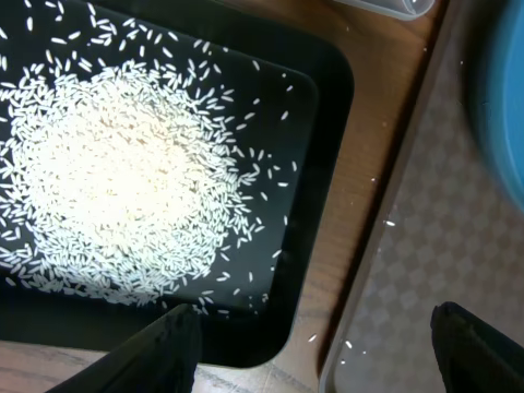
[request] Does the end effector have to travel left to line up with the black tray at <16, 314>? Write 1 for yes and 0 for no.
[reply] 1
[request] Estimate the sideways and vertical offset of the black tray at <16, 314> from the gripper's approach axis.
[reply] Go 16.4 cm left and 7.2 cm down.
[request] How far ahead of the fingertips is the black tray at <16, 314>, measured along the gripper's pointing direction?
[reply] Around 7.4 cm forward.
